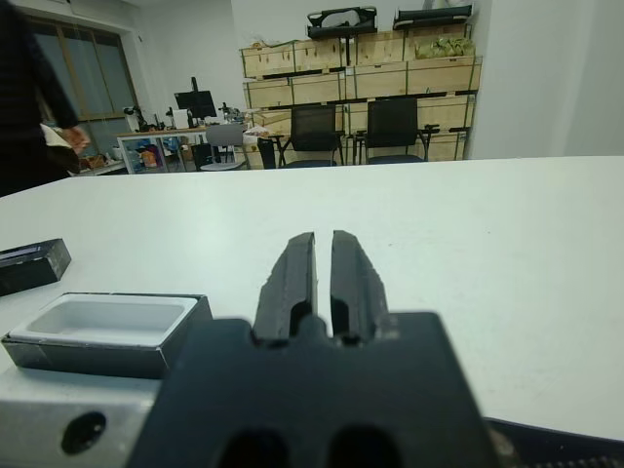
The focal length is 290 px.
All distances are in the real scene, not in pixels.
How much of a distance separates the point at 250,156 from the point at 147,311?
2627mm

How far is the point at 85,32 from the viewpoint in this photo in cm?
372.0

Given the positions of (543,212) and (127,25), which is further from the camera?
(127,25)

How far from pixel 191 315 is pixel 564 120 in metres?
2.135

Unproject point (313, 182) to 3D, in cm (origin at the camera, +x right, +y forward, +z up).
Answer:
(-1.6, 52.7, 12.3)

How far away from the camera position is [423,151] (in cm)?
241.3

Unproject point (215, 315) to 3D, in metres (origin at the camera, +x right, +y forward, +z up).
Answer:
(-0.075, 0.204, -0.046)

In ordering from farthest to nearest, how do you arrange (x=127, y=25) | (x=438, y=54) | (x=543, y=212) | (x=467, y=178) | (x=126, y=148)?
(x=127, y=25) > (x=126, y=148) > (x=438, y=54) > (x=467, y=178) > (x=543, y=212)

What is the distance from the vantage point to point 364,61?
7.821 feet

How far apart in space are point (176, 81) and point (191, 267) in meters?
5.032

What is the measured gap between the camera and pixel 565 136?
159.3 centimetres

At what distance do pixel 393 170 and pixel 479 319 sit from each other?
17.50 inches

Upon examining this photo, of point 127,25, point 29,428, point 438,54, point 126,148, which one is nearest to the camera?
point 29,428

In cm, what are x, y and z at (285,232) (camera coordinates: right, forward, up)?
(-4.2, 32.8, 2.0)

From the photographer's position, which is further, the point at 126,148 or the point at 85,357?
the point at 126,148

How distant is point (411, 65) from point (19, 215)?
2.543 m

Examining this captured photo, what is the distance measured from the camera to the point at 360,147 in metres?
2.508

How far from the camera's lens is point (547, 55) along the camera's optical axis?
1.565 metres

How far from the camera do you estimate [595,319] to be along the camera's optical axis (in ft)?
0.564

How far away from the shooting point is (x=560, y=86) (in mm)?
1550

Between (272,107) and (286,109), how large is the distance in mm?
154

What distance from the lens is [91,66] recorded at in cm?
385.6

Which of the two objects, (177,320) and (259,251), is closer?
(177,320)
